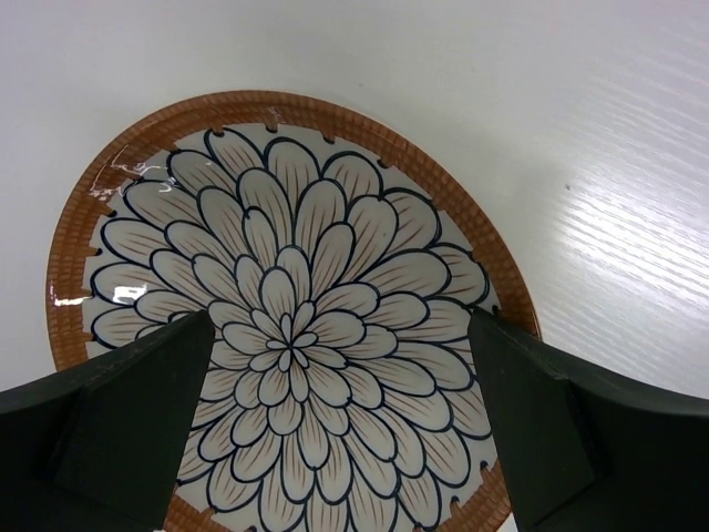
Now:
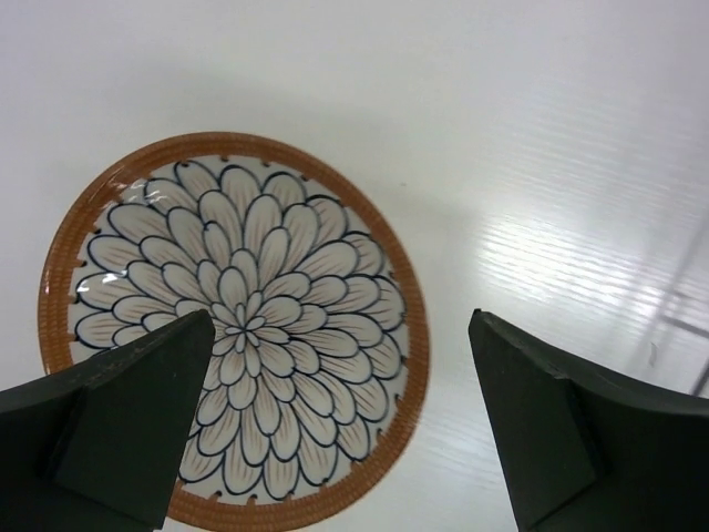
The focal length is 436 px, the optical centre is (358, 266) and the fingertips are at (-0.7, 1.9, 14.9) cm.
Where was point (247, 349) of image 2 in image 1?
[293, 369]
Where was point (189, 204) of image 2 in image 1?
[226, 184]
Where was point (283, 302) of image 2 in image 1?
[341, 318]
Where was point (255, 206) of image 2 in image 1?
[311, 193]
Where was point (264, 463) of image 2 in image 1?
[307, 501]
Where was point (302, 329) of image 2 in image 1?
[364, 354]
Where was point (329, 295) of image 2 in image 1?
[402, 317]
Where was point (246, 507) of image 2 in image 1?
out of view
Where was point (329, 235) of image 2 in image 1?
[410, 241]
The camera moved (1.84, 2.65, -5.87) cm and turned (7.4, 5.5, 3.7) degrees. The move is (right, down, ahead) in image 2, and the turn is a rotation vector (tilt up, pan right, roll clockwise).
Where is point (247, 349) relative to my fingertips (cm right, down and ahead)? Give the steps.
Match in image 1: (293, 369)
Lens distortion: small
Corrected for the turn = (293, 369) rotated by (-7.4, -5.5, -3.7) degrees = (255, 439)
Shift in y = 439 - 349 = 90 px
Pixels from centre = 439 - 266 = 173 px
Depth = (focal length × move down - pixels from centre × move ahead) / shift = (436 × 2.65 - 173 × (-5.87)) / 90 = (1155.4 - (-1015.51)) / 90 = 2170.91 / 90 = 24.1 cm
Right of the camera = (x - centre x) × depth / focal length = (247 - 358) × 24.1 / 436 = -6.1 cm
Down from the camera = (y - centre y) × depth / focal length = (349 - 266) × 24.1 / 436 = 4.6 cm
From the fingertips = (right, down, depth) - fingertips = (-6.1, 4.6, 24.1) - (-0.7, 1.9, 14.9) = (-5.4, 2.7, 9.2) cm
If I closed now, would that point be between the fingertips? no
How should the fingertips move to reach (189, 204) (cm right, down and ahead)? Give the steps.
Match in image 1: (226, 184)
Lens distortion: small
Corrected for the turn = (226, 184) rotated by (-7.4, -5.5, -3.7) degrees = (178, 250)
Shift in y = 250 - 204 = 46 px
Pixels from centre = 250 - 266 = -16 px
Depth = (focal length × move down - pixels from centre × move ahead) / shift = (436 × 2.65 - (-16) × (-5.87)) / 46 = (1155.4 - 93.92) / 46 = 1061.48 / 46 = 23.1 cm
Right of the camera = (x - centre x) × depth / focal length = (189 - 358) × 23.1 / 436 = -9.0 cm
Down from the camera = (y - centre y) × depth / focal length = (204 - 266) × 23.1 / 436 = -3.3 cm
From the fingertips = (right, down, depth) - fingertips = (-9.0, -3.3, 23.1) - (-0.7, 1.9, 14.9) = (-8.3, -5.2, 8.2) cm
If I closed now, would that point be between the fingertips? no
